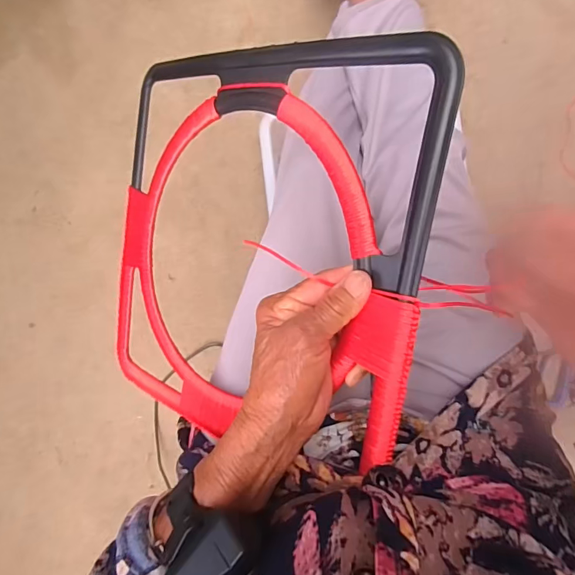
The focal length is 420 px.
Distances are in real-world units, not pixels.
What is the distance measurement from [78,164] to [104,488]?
2.024 ft

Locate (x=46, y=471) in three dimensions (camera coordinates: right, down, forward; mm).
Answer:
(-465, 354, 803)

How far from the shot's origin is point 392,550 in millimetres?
211

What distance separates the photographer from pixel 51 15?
76.6 cm

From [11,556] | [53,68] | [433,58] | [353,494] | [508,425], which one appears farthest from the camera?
[11,556]

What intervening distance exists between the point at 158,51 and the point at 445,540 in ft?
2.76

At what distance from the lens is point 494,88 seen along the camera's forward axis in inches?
27.87

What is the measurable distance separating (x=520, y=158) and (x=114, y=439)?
86.4 cm

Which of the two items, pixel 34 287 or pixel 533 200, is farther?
pixel 34 287

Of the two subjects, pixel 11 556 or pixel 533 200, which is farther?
pixel 11 556

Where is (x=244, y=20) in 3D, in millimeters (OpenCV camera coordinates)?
(-77, -477, 745)

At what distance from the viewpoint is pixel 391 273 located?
0.871 feet

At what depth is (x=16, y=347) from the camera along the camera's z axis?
2.633 ft

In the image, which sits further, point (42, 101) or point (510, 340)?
point (42, 101)

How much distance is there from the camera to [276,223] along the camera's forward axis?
1.407 feet

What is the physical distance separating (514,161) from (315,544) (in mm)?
686

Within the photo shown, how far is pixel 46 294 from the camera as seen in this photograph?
794 millimetres

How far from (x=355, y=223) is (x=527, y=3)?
688mm

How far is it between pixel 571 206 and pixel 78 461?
3.197ft

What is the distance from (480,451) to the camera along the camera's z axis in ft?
1.06

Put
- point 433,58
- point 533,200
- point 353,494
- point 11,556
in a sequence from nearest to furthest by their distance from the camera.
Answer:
point 433,58
point 353,494
point 533,200
point 11,556

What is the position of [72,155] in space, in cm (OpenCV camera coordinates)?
(-40.0, -24.5, 77.6)

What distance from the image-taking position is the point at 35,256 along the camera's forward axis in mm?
790
